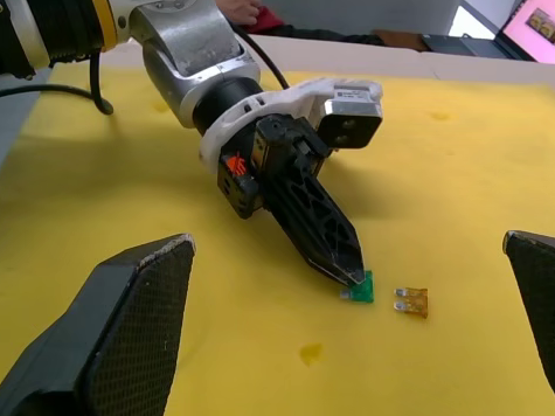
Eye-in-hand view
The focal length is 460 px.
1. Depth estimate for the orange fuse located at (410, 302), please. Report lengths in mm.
That's 250 millimetres.
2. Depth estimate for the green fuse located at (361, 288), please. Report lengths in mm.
That's 249 millimetres.
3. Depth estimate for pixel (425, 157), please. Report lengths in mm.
That's 357 millimetres.
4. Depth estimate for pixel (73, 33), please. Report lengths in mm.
That's 266 millimetres.
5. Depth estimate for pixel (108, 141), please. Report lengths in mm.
That's 330 millimetres.
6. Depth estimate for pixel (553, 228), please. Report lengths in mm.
That's 311 millimetres.
